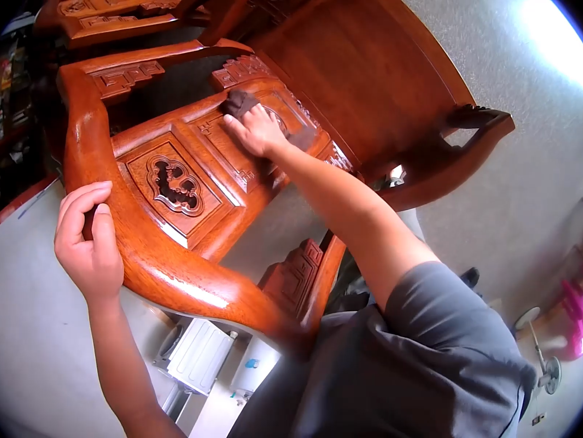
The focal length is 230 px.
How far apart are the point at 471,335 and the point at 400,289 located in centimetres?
9.0

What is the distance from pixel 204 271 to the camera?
0.27 m

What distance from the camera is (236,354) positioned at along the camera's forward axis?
1.84 metres

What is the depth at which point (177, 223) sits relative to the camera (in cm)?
27.7

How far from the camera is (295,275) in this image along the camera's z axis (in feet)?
1.26

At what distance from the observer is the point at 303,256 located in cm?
42.1

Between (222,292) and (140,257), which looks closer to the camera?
(140,257)

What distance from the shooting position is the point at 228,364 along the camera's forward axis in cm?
181.5

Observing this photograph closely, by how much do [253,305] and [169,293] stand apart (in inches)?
4.55

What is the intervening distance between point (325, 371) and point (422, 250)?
18.0cm

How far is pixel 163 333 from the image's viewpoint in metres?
2.24

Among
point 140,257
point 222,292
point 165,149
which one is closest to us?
point 140,257

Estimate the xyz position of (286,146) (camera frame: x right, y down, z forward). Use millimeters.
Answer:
(-9, -132, 396)

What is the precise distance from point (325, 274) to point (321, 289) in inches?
1.55

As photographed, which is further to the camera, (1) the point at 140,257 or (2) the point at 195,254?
(2) the point at 195,254

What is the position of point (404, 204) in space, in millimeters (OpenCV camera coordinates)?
(267, -36, 483)

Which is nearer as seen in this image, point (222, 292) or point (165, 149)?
point (222, 292)

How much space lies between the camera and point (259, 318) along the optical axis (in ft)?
0.94

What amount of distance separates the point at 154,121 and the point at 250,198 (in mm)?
223

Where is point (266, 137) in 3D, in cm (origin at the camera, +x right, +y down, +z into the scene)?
(-4.6, -15.3, 40.0)

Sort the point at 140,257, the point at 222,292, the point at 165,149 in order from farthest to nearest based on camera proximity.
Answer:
the point at 165,149, the point at 222,292, the point at 140,257

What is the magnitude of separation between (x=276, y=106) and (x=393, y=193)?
0.37m

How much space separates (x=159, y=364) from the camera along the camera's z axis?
1551 mm
